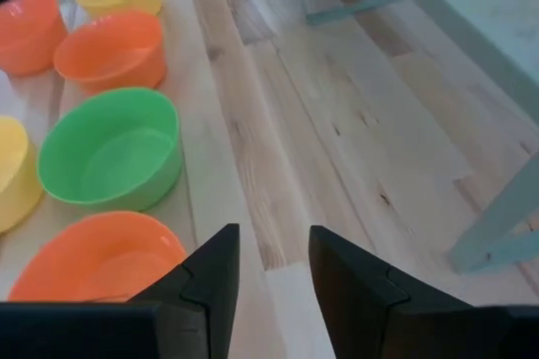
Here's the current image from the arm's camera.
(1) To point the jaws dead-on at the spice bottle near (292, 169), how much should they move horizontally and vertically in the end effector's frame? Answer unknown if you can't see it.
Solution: unknown
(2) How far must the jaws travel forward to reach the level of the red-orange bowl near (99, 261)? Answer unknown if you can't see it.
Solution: Around 109 mm
